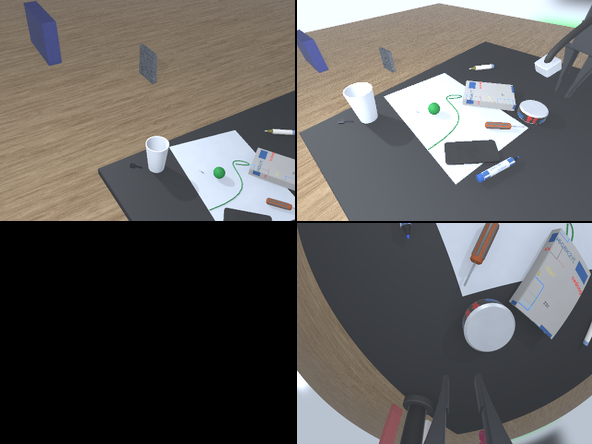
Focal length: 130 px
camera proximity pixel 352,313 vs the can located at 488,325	The can located at 488,325
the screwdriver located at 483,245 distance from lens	15.0 cm
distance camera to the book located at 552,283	15.6 cm
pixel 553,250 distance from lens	13.0 cm
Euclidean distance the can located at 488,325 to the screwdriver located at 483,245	11.7 cm
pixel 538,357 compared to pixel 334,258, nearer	Pixel 334,258
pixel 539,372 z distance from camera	28.1 cm
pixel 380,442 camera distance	114.1 cm
